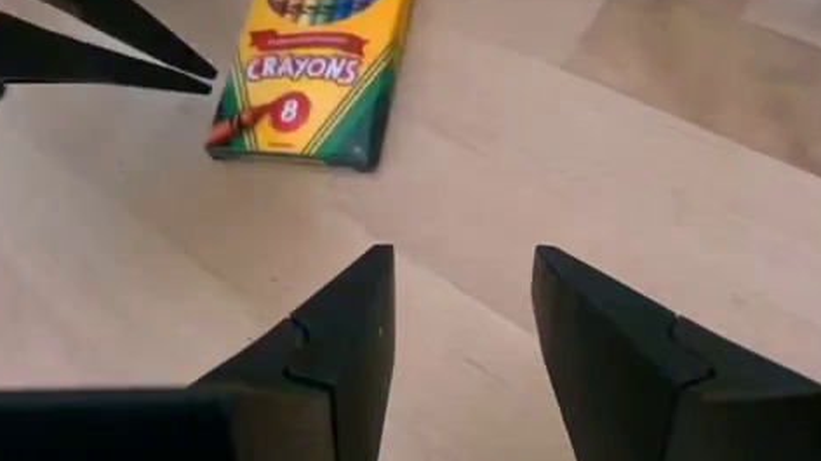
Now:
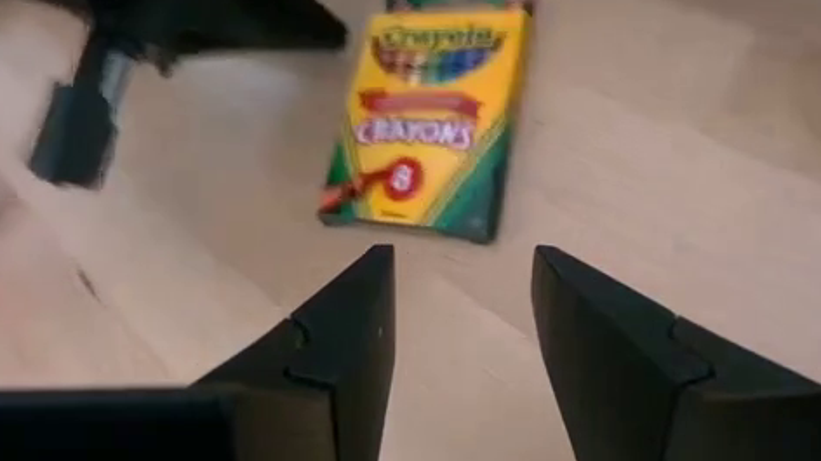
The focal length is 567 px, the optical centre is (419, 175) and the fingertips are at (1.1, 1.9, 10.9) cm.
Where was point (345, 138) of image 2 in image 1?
[235, 75]
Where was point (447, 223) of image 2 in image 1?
[331, 151]
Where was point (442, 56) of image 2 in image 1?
out of view
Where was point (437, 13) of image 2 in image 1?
out of view
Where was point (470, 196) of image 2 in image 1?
[353, 126]
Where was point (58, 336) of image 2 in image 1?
out of view
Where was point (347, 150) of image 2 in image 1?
[236, 86]
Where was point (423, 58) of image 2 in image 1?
[313, 0]
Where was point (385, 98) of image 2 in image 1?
[275, 37]
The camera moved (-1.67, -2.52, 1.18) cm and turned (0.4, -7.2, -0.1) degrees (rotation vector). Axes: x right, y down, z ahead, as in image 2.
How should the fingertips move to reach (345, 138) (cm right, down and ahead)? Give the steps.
Same point in image 1: (235, 75)
Lens distortion: small
With the camera's turn undone = (235, 75) rotated by (-0.4, 7.2, 0.1) degrees = (311, 82)
Parallax in y = 82 − 138 = -56 px
Pixels from centre = 82 − 175 = -93 px
Depth = (focal length × move down − pixels from centre × move ahead) / parallax = (567 × (-2.52) − (-93) × 1.18) / (-56) = (-1428.84 − (-109.74)) / (-56) = -1319.1 / (-56) = 23.6 cm
Right of the camera = (x − centre x) × depth / focal length = (345 − 419) × 23.6 / 567 = -3.1 cm
Down from the camera = (y − centre y) × depth / focal length = (138 − 175) × 23.6 / 567 = -1.5 cm
Offset = (right, down, depth) − fingertips = (-3.1, -1.5, 23.6) − (1.1, 1.9, 10.9) = (-4.2, -3.4, 12.7) cm
Would closing now pinch that exact spot? no
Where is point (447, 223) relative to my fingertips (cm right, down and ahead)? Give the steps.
Same point in image 1: (331, 151)
Lens distortion: small
With the camera's turn undone = (331, 151) rotated by (-0.4, 7.2, 0.1) degrees = (403, 155)
Parallax in y = 155 − 223 = -68 px
Pixels from centre = 155 − 175 = -20 px
Depth = (focal length × move down − pixels from centre × move ahead) / parallax = (567 × (-2.52) − (-20) × 1.18) / (-68) = (-1428.84 − (-23.6)) / (-68) = -1405.24 / (-68) = 20.7 cm
Right of the camera = (x − centre x) × depth / focal length = (447 − 419) × 20.7 / 567 = 1.0 cm
Down from the camera = (y − centre y) × depth / focal length = (223 − 175) × 20.7 / 567 = 1.8 cm
Offset = (right, down, depth) − fingertips = (1.0, 1.8, 20.7) − (1.1, 1.9, 10.9) = (-0.1, -0.1, 9.8) cm
Would closing now pinch that exact spot? no
